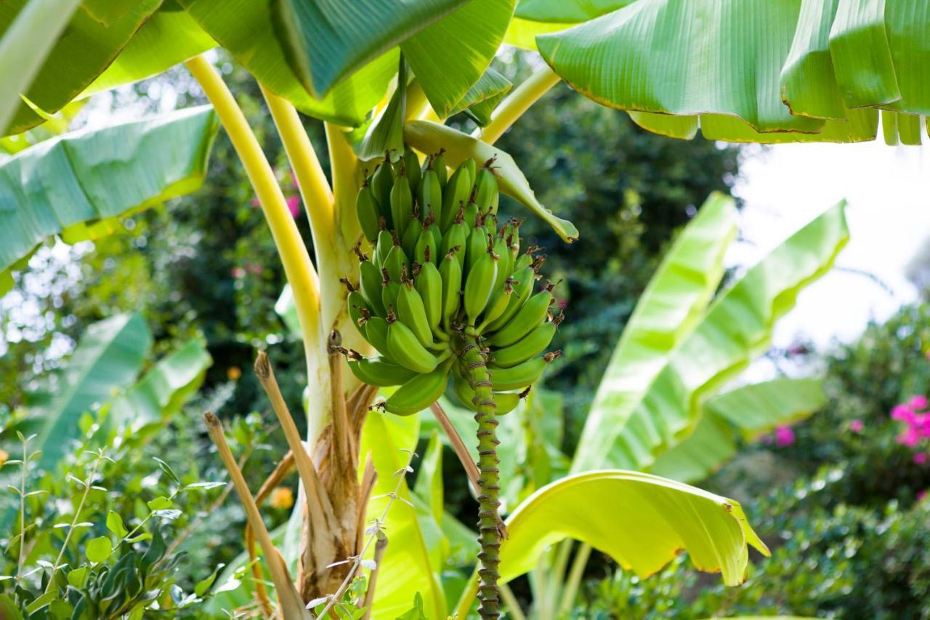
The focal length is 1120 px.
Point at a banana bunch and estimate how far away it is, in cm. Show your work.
Location: (445, 287)
Endpoints: (407, 151), (476, 406)
Size in the image = √((476 - 407)² + (406 - 151)²) = 264 px
Real size ≈ 46.3 cm
Distance = focal length × real size / size in the image = 1120 × 46.3 / 264 = 196.4 cm
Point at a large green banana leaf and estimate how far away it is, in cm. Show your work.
Location: (657, 325)
Endpoints: (577, 471), (728, 198)
Size in the image = √((728 - 577)² + (471 - 198)²) = 312 px
Real size ≈ 109.9 cm
Distance = focal length × real size / size in the image = 1120 × 109.9 / 312 = 394.5 cm
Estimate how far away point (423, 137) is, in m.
2.041
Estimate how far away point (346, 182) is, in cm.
223.8
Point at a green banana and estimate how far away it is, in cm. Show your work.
Location: (480, 285)
Endpoints: (468, 324), (490, 248)
Size in the image = √((490 - 468)² + (324 - 248)²) = 79 px
Real size ≈ 13.2 cm
Distance = focal length × real size / size in the image = 1120 × 13.2 / 79 = 187.1 cm
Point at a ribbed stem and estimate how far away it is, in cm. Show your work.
Location: (485, 480)
Endpoints: (476, 344), (493, 617)
Size in the image = √((493 - 476)² + (617 - 344)²) = 274 px
Real size ≈ 44.4 cm
Distance = focal length × real size / size in the image = 1120 × 44.4 / 274 = 181.5 cm
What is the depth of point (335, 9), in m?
1.605
